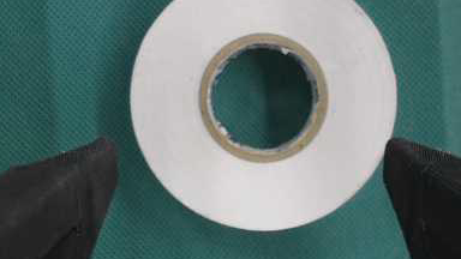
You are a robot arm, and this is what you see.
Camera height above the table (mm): 235
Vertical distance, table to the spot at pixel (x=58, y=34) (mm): 0
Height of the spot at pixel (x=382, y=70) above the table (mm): 18
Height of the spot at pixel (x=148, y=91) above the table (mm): 19
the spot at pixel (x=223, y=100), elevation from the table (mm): 0
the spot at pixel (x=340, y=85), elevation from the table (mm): 18
